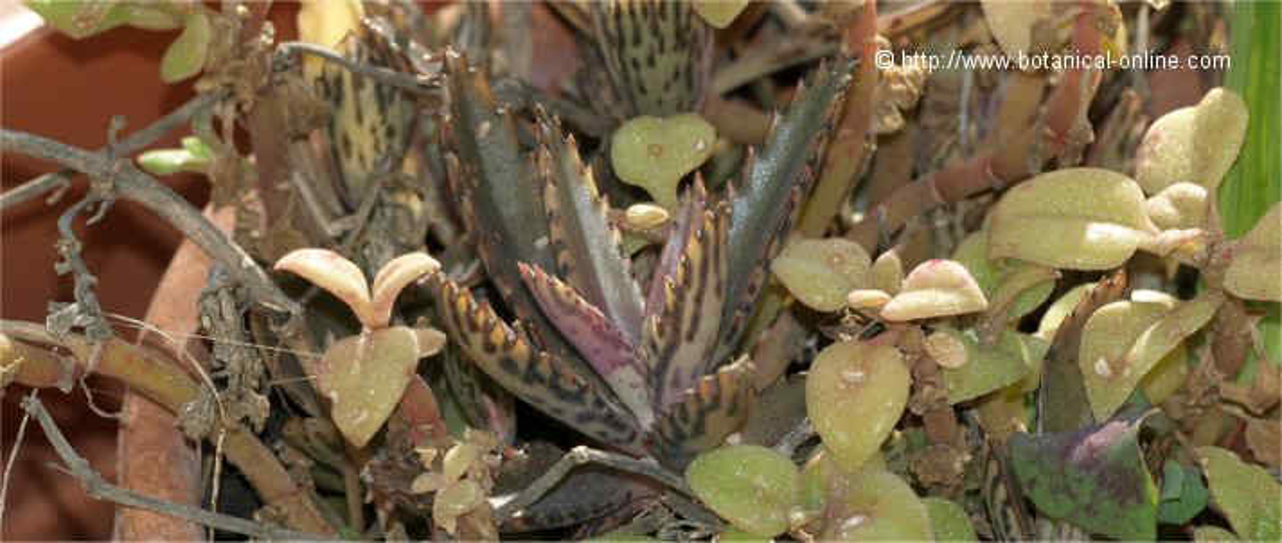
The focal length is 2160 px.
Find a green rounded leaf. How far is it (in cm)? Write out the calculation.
Position in the image: (1070, 220)
Endpoints: (989, 225), (1146, 214)
Span in the image = √((1146 - 989)² + (225 - 214)²) = 157 px
Physical span ≈ 3.0 cm
Depth = focal length · physical span / span in the image = 2160 · 3.0 / 157 = 41.3 cm
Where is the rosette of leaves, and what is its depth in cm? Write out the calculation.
Position in the image: (594, 281)
Endpoints: (439, 274), (756, 299)
Span in the image = √((756 - 439)² + (299 - 274)²) = 318 px
Physical span ≈ 6.2 cm
Depth = focal length · physical span / span in the image = 2160 · 6.2 / 318 = 42.1 cm
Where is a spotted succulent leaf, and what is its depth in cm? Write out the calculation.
Position in the image: (777, 191)
Endpoints: (720, 353), (831, 62)
Span in the image = √((831 - 720)² + (353 - 62)²) = 311 px
Physical span ≈ 6.1 cm
Depth = focal length · physical span / span in the image = 2160 · 6.1 / 311 = 42.4 cm
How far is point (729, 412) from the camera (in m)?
0.408
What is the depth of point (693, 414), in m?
0.406
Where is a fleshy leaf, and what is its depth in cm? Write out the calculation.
Position in the image: (498, 196)
Endpoints: (452, 53), (570, 362)
Span in the image = √((570 - 452)² + (362 - 53)²) = 331 px
Physical span ≈ 6.6 cm
Depth = focal length · physical span / span in the image = 2160 · 6.6 / 331 = 43.1 cm
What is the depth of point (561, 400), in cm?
41.1
